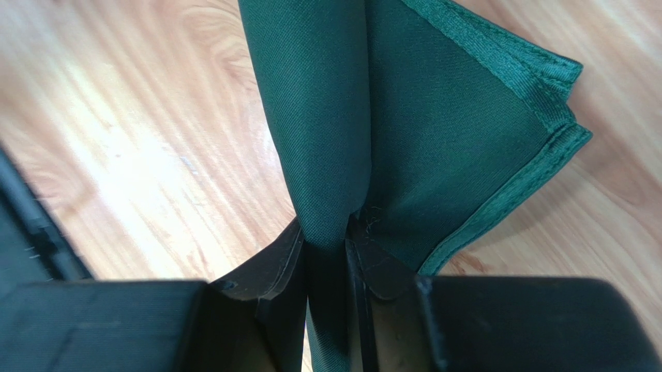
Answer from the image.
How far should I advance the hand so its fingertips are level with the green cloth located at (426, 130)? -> 19 millimetres more.
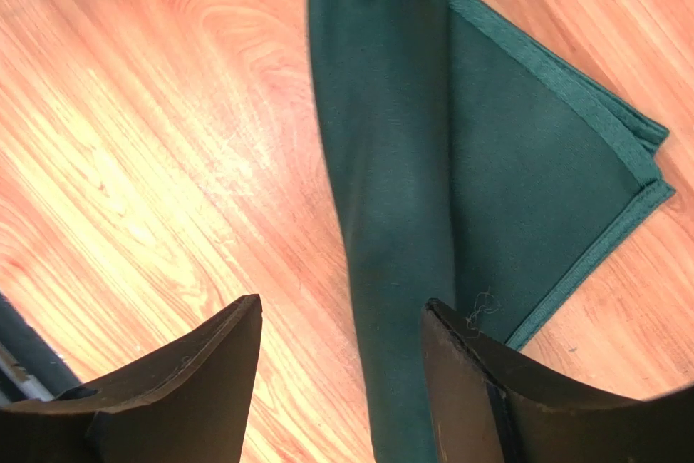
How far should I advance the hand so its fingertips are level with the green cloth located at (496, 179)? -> 63 millimetres more.
